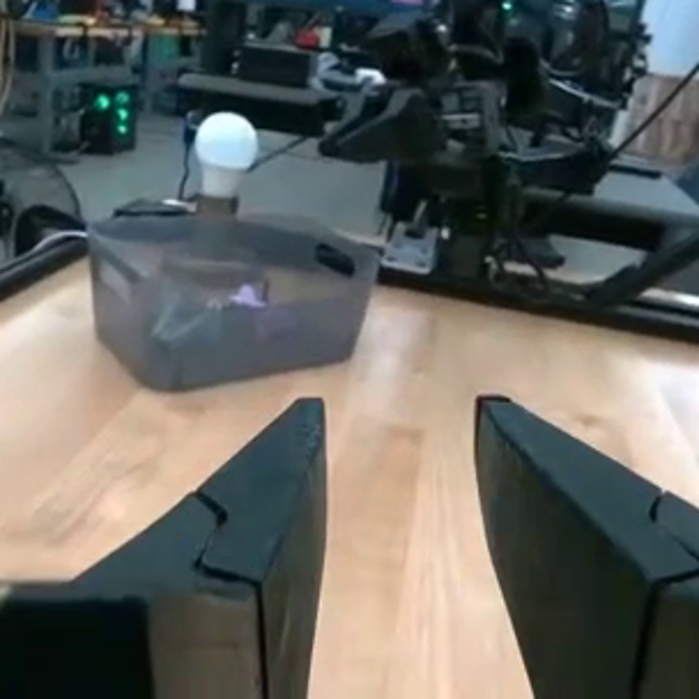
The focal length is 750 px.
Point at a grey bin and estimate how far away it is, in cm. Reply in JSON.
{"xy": [254, 311], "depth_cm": 50.1}
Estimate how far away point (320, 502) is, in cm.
9.1
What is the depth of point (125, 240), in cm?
57.1
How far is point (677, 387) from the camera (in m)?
0.608
